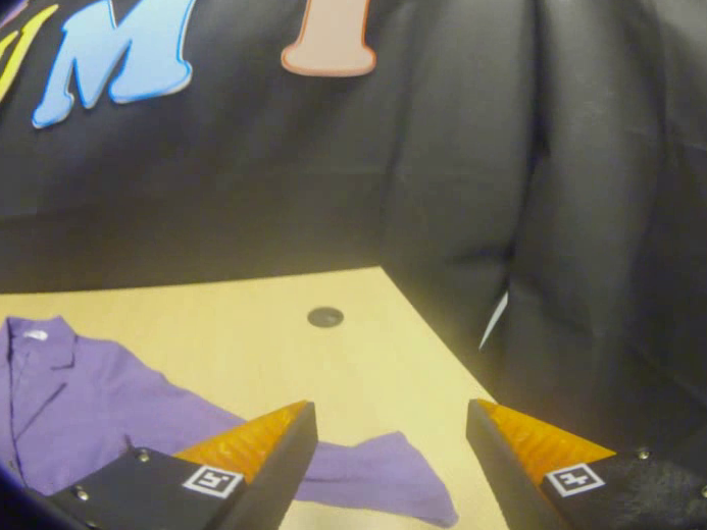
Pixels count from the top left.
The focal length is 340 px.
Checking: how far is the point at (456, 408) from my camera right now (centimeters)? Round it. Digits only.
29

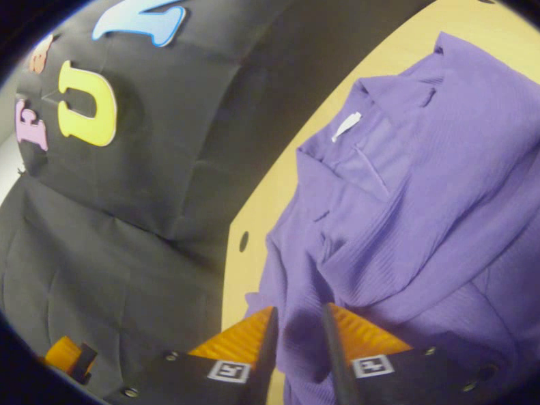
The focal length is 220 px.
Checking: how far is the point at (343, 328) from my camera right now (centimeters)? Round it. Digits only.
9

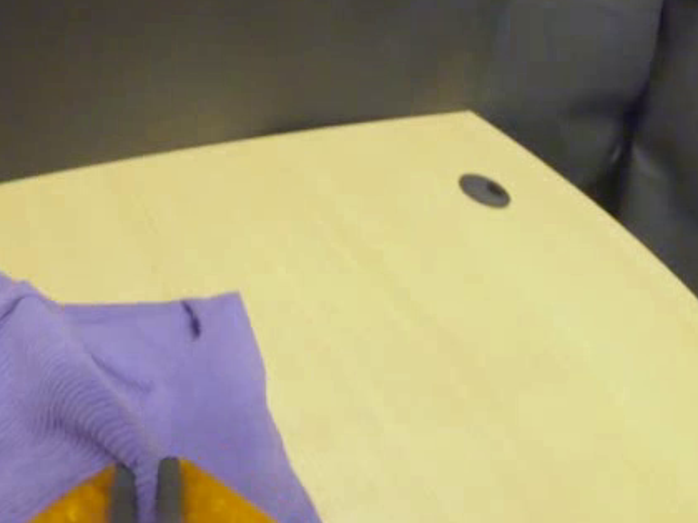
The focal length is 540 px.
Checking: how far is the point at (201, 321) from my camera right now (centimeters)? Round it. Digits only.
30

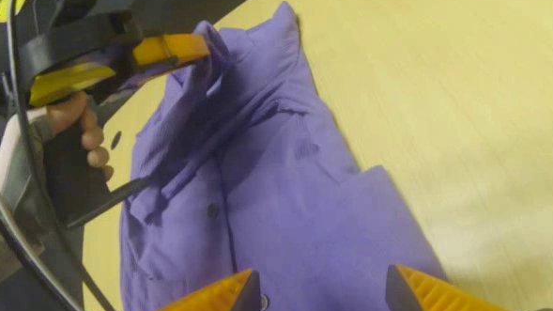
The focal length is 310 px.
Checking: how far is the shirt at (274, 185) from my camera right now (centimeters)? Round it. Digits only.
28

